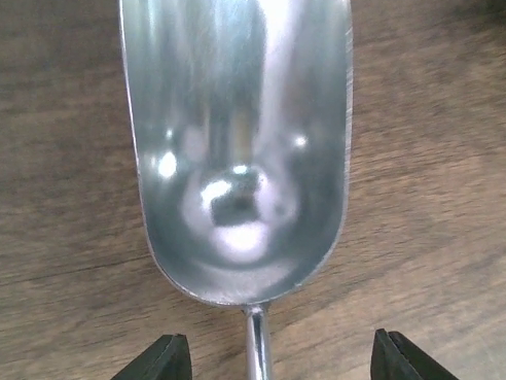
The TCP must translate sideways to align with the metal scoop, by 0.4 cm left.
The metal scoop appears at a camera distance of 10.4 cm.
